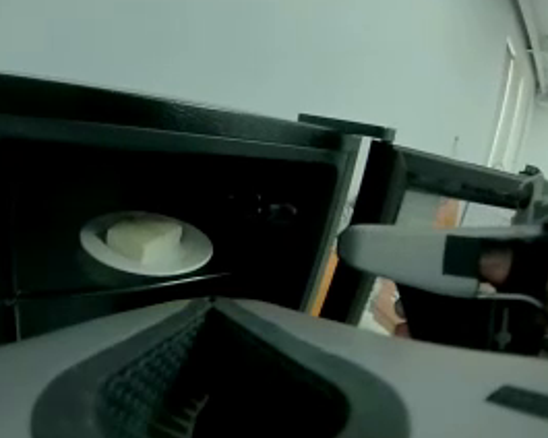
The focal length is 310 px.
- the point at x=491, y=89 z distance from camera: 246.5cm
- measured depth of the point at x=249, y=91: 78.5cm
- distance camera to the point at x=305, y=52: 86.0cm
